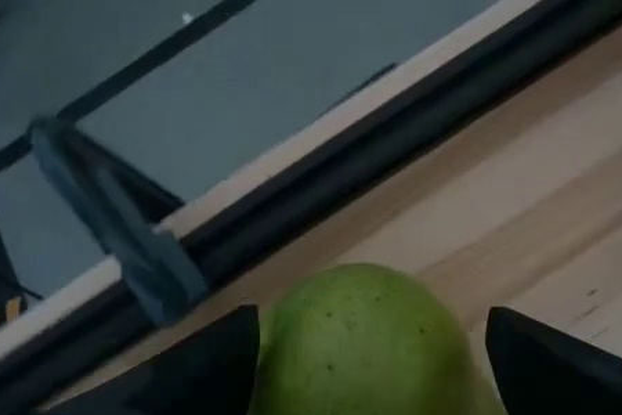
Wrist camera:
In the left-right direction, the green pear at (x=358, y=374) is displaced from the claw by 6 millimetres left.
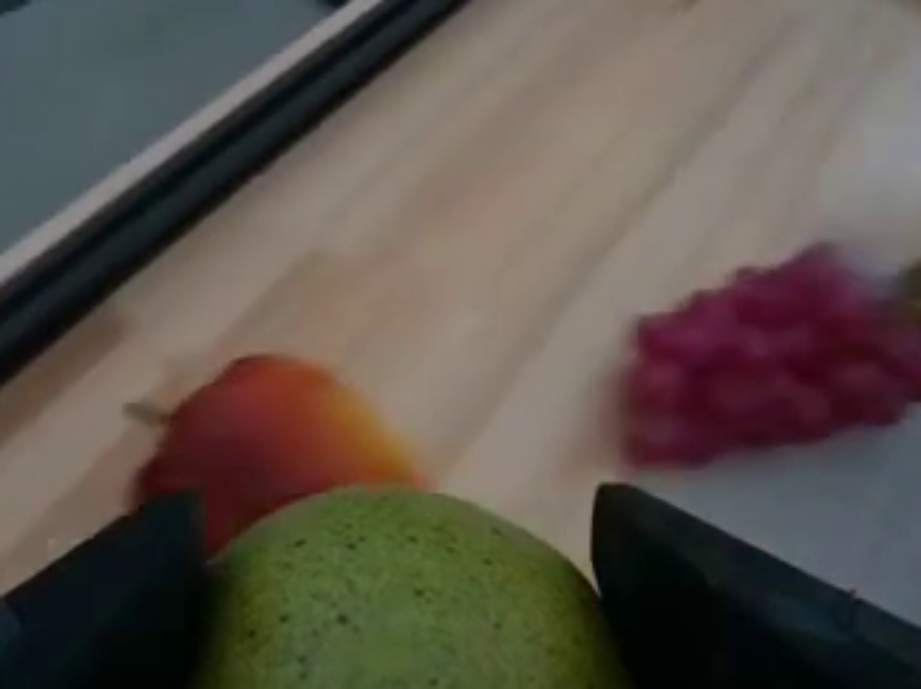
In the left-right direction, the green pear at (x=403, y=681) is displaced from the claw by 3 millimetres left.
